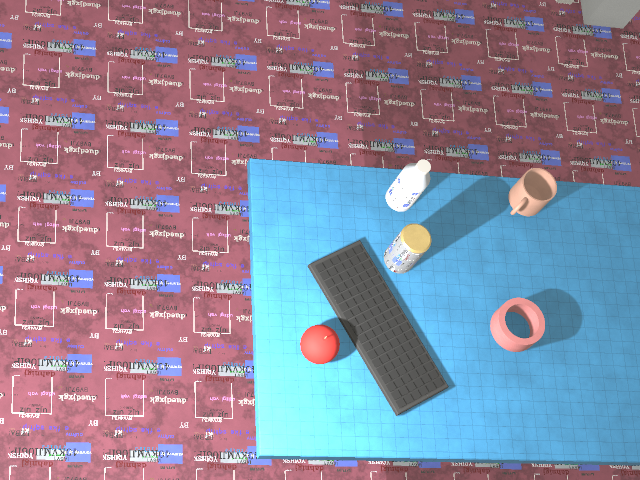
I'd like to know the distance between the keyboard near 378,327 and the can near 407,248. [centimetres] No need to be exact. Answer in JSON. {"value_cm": 17}
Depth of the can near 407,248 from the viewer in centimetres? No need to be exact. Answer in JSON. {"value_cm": 290}
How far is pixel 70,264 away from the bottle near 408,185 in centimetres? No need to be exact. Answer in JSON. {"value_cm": 112}
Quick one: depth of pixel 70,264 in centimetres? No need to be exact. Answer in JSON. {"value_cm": 369}
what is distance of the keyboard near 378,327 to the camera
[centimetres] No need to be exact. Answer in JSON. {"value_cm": 293}
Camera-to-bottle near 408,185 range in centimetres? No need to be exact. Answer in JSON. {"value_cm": 296}
